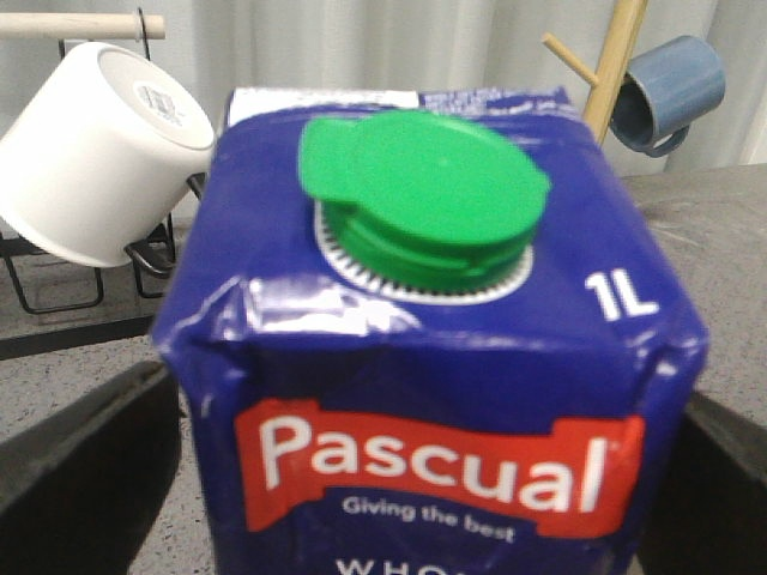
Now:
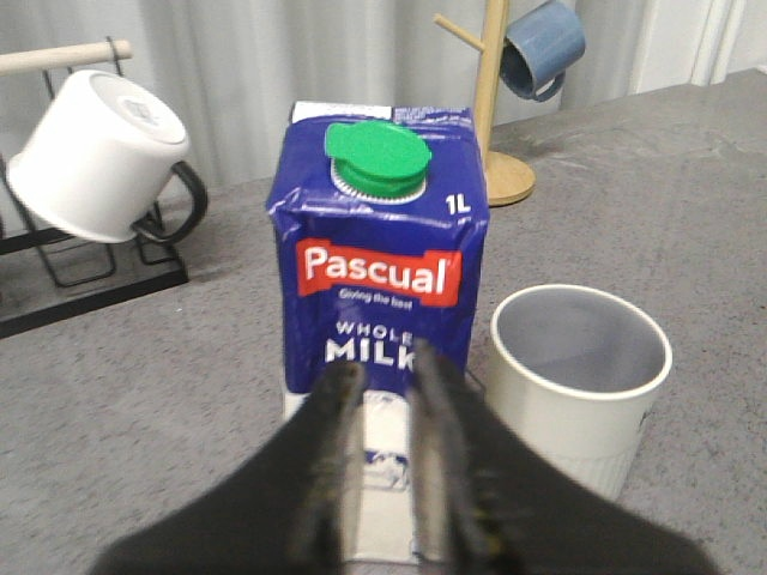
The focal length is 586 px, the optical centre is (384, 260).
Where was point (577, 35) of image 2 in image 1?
[717, 79]
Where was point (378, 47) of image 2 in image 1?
[461, 72]
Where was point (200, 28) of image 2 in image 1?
[259, 24]
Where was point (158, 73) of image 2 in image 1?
[205, 71]
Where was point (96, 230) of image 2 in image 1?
[78, 249]
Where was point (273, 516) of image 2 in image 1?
on the gripper
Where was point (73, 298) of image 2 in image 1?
[44, 330]
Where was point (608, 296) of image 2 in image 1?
out of view
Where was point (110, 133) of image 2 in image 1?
[109, 124]
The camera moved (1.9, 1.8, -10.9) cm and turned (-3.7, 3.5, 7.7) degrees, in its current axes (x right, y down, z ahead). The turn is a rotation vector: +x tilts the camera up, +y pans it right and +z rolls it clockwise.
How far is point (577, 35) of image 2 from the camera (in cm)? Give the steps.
Match in image 1: (717, 79)
Lens distortion: small
Without the rotation = (717, 79) rotated by (3.7, -3.5, -7.7) degrees = (649, 2)
Shift in x = 649 - 577 = 72 px
Pixels from centre = 649 - 384 = 265 px
Depth = (focal length × move right - pixels from centre × move ahead) / shift = (586 × 1.9 - 265 × (-10.9)) / 72 = (1113.4 - (-2888.5)) / 72 = 4001.9 / 72 = 55.6 cm
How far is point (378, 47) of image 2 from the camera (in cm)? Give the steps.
Match in image 1: (461, 72)
Lens distortion: small
Without the rotation = (461, 72) rotated by (3.7, -3.5, -7.7) degrees = (397, 24)
Shift in y = 24 - 47 = -23 px
Pixels from centre = 24 - 260 = -236 px
Depth = (focal length × move down - pixels from centre × move ahead) / shift = (586 × 1.8 - (-236) × (-10.9)) / (-23) = (1054.8 - 2572.4) / (-23) = -1517.6 / (-23) = 66.0 cm
